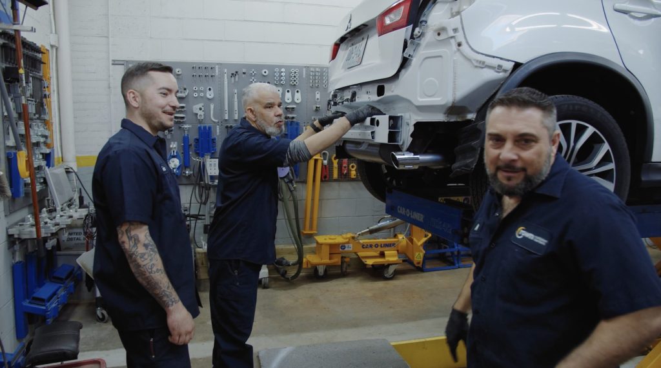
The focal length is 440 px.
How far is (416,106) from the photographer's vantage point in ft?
6.98

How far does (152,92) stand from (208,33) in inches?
147

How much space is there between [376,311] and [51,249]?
2976 millimetres

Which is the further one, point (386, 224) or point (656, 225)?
point (386, 224)

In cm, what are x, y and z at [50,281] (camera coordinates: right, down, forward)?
(-237, 82, 374)

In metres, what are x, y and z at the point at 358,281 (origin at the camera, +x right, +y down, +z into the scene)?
(0.33, 1.14, 5.16)

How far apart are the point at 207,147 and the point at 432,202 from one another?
3.18m

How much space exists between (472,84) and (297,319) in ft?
9.55

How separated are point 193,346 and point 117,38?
137 inches

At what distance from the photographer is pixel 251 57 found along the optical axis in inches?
208

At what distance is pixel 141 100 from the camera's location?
5.76ft

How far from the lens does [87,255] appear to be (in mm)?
2604

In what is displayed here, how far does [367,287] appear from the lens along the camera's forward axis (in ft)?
16.3

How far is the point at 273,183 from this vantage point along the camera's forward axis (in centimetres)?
254

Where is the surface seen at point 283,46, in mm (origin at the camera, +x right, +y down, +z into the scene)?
(-568, -1677, 5379)

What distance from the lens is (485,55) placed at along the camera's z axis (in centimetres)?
197

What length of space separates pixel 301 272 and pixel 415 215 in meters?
2.79

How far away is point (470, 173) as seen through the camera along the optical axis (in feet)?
7.03

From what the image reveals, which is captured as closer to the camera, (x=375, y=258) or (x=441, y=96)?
(x=441, y=96)

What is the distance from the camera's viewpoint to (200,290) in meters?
4.85

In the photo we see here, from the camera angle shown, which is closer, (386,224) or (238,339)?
(238,339)

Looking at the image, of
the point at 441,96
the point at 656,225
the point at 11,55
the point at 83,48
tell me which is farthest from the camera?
the point at 83,48

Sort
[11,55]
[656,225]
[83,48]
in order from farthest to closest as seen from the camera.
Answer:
1. [83,48]
2. [11,55]
3. [656,225]
